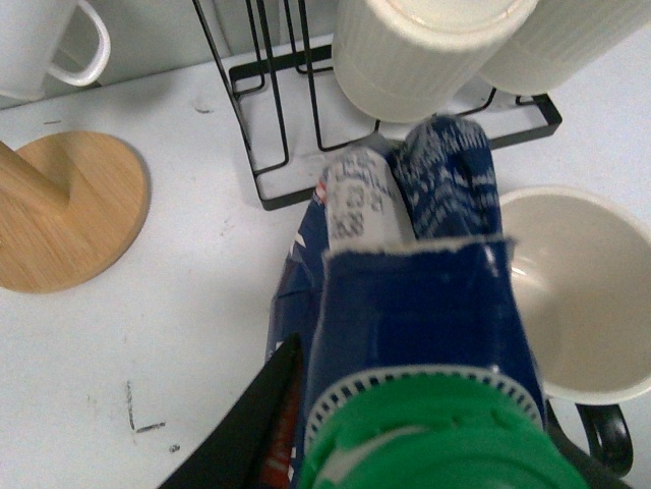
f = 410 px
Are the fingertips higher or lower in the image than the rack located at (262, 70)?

Lower.

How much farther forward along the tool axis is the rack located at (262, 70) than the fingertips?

27.4cm.

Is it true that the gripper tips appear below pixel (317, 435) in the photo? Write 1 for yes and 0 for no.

0.

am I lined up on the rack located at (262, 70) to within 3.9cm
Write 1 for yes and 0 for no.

0

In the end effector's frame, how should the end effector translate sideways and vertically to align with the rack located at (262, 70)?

Left by 5.8cm / up by 3.2cm.

